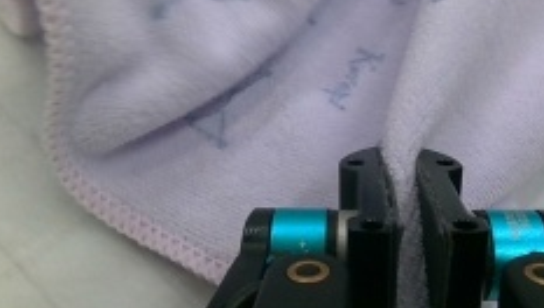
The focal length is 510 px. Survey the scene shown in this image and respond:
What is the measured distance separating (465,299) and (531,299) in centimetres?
1.4

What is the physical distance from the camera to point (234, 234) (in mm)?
102

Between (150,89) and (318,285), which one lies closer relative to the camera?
(318,285)

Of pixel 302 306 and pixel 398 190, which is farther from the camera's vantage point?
pixel 398 190

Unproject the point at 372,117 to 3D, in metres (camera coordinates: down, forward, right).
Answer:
(-0.009, 0.122, 0.025)

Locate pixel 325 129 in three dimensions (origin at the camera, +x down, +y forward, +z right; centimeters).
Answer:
(-0.6, 11.9, 1.3)

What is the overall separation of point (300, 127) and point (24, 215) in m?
0.065

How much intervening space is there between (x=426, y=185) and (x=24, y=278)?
0.284 ft

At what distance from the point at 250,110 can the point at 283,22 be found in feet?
0.087

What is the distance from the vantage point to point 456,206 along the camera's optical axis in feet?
0.256

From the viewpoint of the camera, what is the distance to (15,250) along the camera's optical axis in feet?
0.387

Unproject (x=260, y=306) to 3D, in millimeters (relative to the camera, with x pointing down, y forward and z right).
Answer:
(19, 63, -1)

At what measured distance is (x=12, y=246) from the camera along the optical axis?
11.8 centimetres

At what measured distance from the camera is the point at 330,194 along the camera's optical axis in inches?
4.34

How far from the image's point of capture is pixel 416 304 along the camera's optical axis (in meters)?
0.088

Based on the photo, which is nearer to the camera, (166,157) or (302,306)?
(302,306)

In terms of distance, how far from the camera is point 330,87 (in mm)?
129

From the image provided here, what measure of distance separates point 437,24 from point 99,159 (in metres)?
0.085

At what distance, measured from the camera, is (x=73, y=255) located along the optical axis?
4.66 inches

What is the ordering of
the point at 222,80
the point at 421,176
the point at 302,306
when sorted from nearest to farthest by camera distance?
the point at 302,306 < the point at 421,176 < the point at 222,80

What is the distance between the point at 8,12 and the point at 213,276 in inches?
3.69

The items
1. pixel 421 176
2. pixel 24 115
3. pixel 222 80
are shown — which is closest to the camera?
pixel 421 176

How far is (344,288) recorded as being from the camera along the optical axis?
65 mm
